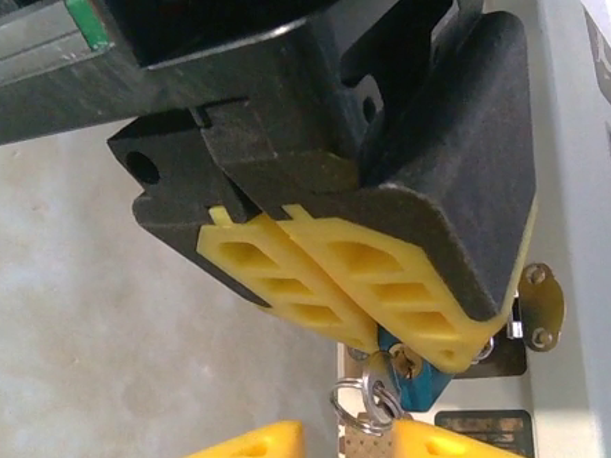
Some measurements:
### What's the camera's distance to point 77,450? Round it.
6 inches

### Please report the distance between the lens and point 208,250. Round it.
4 inches

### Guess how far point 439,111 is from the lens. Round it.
3 inches

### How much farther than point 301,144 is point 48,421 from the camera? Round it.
3 inches

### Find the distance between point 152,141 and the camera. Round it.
3 inches

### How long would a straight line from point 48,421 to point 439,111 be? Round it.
5 inches

